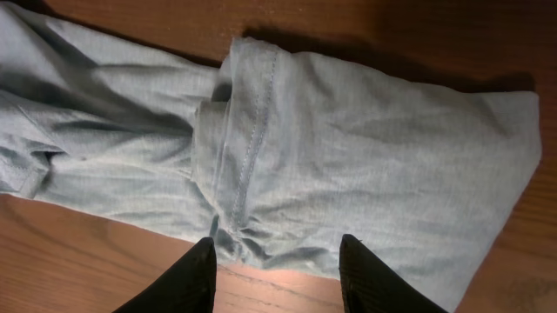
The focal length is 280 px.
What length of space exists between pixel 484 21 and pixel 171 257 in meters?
0.272

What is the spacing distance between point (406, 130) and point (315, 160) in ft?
0.185

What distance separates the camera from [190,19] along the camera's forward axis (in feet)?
0.576

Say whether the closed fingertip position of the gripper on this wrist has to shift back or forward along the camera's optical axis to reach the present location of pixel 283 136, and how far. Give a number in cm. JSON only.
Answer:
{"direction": "forward", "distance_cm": 8.1}

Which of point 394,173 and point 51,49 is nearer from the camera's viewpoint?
point 394,173

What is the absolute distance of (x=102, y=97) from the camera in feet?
0.659

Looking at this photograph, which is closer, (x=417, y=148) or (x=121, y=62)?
(x=417, y=148)

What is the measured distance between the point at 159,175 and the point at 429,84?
191 millimetres

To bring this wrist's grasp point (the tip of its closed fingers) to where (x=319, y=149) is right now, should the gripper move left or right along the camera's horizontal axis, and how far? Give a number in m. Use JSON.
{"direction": "right", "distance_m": 0.028}

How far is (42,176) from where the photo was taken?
0.747 ft

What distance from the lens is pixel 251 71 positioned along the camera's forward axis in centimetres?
16.8

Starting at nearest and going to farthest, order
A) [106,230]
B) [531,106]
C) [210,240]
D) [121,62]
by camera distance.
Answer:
[210,240], [531,106], [121,62], [106,230]

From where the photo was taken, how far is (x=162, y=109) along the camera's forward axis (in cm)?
19.8

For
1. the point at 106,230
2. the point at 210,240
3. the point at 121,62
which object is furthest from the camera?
the point at 106,230

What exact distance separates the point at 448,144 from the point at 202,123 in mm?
148

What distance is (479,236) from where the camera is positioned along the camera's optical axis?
0.183m

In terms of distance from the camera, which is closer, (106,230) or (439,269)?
(439,269)

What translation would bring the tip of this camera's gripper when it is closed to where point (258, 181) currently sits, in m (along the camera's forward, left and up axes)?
(0.093, 0.012, 0.018)

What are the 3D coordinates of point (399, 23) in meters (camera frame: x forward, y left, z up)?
(0.157, -0.069, 0.073)

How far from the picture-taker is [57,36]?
0.194m

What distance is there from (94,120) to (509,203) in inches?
11.01

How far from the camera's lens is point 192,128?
0.647 ft

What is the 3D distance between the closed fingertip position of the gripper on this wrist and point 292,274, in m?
0.142

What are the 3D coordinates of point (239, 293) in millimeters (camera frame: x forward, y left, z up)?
(238, 31, -117)

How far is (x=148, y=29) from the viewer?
0.598 ft

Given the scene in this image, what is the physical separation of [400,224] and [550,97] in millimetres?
109

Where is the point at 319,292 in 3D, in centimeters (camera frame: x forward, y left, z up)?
(22.4, -3.5, -10.9)
